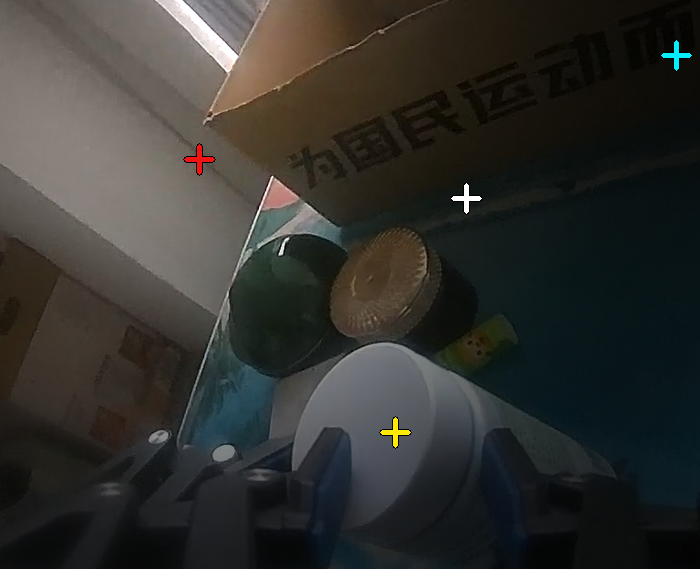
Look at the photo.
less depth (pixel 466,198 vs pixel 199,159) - Pixel 466,198
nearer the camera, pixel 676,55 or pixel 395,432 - Pixel 395,432
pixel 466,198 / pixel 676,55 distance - 15 cm
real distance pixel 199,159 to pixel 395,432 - 131 cm
